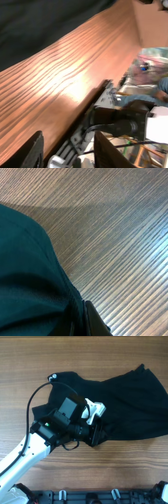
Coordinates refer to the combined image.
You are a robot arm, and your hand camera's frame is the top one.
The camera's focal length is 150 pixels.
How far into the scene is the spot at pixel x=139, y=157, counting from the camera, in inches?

95.9 inches

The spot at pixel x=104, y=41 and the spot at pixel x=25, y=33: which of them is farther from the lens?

the spot at pixel x=104, y=41

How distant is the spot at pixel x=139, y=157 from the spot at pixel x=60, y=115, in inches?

99.4 inches

